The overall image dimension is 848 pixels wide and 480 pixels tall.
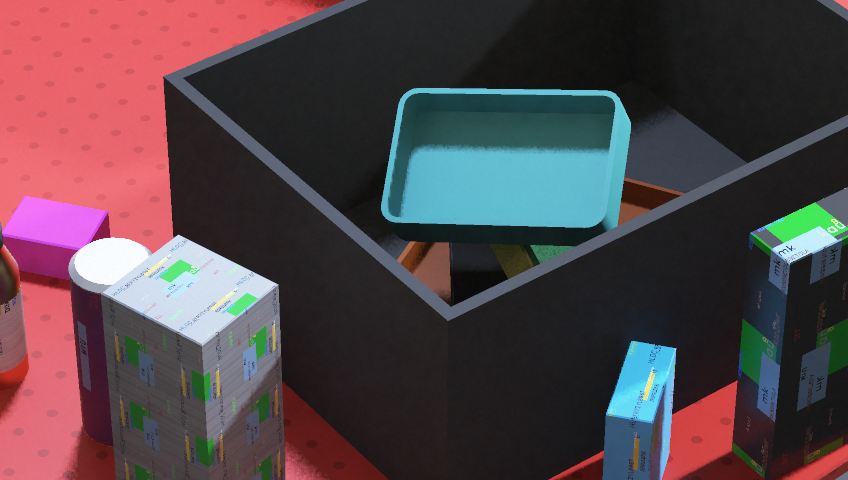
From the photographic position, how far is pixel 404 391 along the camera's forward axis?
74.37 inches

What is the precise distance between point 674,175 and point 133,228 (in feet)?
1.239

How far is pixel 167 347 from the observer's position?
1.783 metres

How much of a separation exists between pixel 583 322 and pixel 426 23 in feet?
1.011

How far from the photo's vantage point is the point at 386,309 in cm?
186.7

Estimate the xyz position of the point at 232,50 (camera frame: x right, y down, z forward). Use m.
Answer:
(-0.123, -0.122, 2.018)

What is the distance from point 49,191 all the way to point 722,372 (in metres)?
0.496

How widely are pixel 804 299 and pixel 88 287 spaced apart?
430mm

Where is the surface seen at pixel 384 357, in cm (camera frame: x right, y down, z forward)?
(-2.4, 7.1, 189.3)

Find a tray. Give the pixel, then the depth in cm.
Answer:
(506, 166), 199.7 cm

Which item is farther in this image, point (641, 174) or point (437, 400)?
point (641, 174)

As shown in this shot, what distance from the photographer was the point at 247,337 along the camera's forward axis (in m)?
1.798

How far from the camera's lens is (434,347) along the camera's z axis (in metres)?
1.836

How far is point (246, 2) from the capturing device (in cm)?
236.0

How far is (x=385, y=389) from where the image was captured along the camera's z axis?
1909mm

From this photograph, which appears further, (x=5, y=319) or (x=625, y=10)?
(x=625, y=10)

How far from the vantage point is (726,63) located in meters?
2.175
